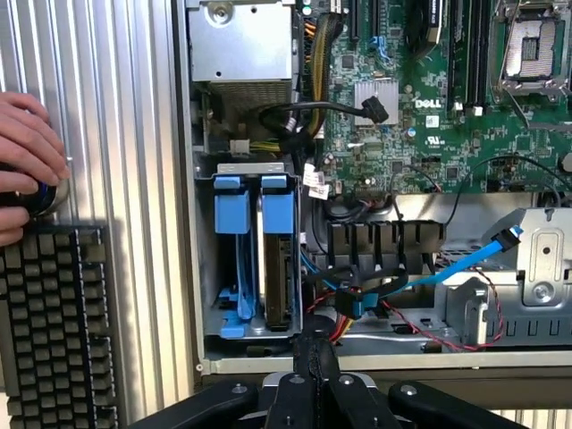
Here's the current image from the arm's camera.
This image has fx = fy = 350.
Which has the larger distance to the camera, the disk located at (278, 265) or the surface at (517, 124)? surface at (517, 124)
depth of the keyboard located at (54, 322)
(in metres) 0.380
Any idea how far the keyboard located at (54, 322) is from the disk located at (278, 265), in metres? 0.290
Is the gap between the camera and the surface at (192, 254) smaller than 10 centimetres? No.
